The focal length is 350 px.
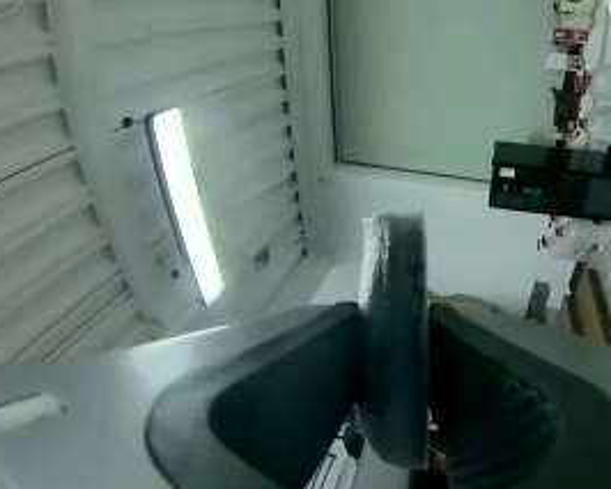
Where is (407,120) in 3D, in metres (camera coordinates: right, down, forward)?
(0.946, -1.158, 3.041)

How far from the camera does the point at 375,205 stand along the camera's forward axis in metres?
3.601

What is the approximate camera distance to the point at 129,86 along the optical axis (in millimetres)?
1812

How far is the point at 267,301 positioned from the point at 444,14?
326.1cm

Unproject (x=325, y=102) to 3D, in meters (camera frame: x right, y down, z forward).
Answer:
(0.149, -1.361, 3.187)

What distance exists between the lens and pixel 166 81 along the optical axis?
6.608 feet

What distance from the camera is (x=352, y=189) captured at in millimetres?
3616

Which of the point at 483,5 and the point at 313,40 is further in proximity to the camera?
the point at 313,40

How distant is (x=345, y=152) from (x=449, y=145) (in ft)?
3.705

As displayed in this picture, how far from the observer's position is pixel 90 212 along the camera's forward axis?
1866mm

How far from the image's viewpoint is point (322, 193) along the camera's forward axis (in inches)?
151.04

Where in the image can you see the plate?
(393, 304)

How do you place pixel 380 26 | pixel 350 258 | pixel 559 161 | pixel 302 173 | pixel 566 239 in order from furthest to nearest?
pixel 350 258, pixel 302 173, pixel 380 26, pixel 566 239, pixel 559 161

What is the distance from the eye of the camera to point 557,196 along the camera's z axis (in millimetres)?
2068

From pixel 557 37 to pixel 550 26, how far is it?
18.7cm

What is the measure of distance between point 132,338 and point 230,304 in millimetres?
1001

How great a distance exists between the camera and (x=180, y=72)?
82.04 inches

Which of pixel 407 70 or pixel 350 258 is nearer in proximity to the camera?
pixel 407 70
